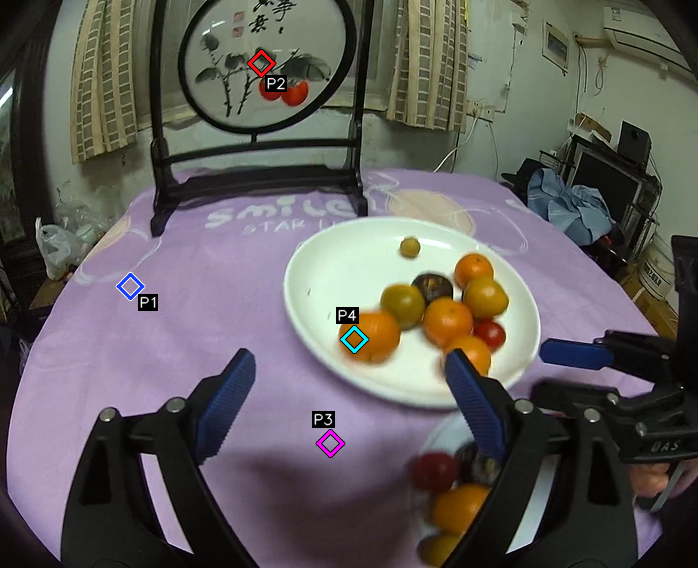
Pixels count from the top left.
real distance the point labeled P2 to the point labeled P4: 406 millimeters
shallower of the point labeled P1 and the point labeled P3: the point labeled P3
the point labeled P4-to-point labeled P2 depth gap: 106 millimeters
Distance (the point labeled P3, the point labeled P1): 279 millimeters
